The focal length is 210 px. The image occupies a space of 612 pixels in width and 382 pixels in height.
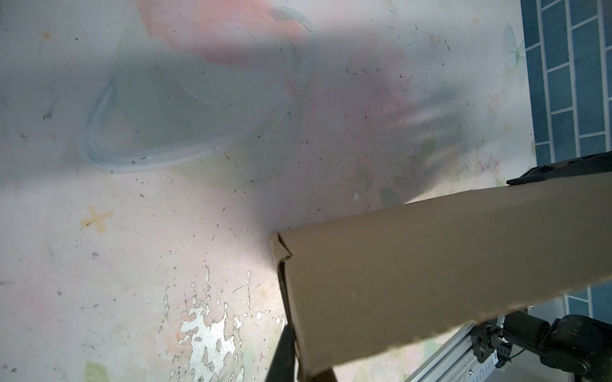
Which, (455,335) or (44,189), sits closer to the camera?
(44,189)

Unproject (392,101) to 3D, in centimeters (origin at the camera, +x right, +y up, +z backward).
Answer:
(14.6, 15.5, -33.1)

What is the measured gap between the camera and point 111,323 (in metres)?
0.202

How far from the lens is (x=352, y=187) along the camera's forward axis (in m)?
0.306

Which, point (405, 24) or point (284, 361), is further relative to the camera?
point (405, 24)

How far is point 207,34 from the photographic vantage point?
0.742 ft

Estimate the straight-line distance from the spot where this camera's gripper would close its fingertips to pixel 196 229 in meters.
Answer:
0.174

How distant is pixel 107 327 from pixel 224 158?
0.186 meters

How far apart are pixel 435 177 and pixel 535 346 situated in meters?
0.354

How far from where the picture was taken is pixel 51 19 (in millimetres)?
180

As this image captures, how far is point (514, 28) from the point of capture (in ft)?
1.518

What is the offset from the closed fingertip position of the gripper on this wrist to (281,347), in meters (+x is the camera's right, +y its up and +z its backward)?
(-0.005, 0.003, 0.015)

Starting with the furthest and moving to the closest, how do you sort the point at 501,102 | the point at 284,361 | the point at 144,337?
the point at 501,102
the point at 144,337
the point at 284,361

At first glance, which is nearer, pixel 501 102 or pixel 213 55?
pixel 213 55

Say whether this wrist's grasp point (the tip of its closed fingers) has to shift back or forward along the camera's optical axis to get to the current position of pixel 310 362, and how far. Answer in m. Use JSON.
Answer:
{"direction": "back", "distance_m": 0.024}

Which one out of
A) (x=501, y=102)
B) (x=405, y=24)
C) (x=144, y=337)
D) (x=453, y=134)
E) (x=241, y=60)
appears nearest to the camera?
(x=144, y=337)

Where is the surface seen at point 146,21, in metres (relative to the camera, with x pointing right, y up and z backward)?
(-0.144, 0.168, -0.205)

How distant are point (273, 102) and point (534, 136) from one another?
0.713 m

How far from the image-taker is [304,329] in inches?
3.18

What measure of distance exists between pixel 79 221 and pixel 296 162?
218 millimetres

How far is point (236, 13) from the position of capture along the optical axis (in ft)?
0.778

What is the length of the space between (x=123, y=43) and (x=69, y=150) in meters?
0.103

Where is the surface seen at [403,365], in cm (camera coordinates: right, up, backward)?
(17.8, -24.5, -36.0)

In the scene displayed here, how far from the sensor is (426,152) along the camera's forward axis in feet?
1.202

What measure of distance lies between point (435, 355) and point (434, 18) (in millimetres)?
553

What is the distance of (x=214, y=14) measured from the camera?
0.228m

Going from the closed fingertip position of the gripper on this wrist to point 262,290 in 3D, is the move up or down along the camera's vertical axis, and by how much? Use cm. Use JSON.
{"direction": "down", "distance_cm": 4.1}
